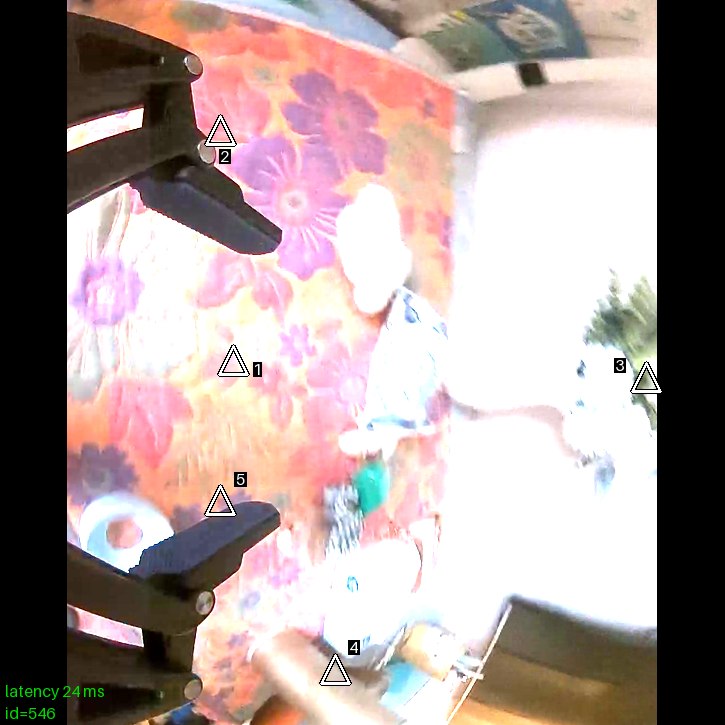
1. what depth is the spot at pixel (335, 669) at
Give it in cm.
roughly 23.3 cm
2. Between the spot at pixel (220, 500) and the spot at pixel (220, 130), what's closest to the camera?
the spot at pixel (220, 130)
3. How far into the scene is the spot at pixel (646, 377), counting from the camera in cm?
roughly 24.5 cm
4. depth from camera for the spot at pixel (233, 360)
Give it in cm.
roughly 21.8 cm
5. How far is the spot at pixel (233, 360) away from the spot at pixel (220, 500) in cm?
roughly 10.3 cm
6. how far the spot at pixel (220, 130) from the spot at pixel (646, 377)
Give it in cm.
roughly 40.5 cm
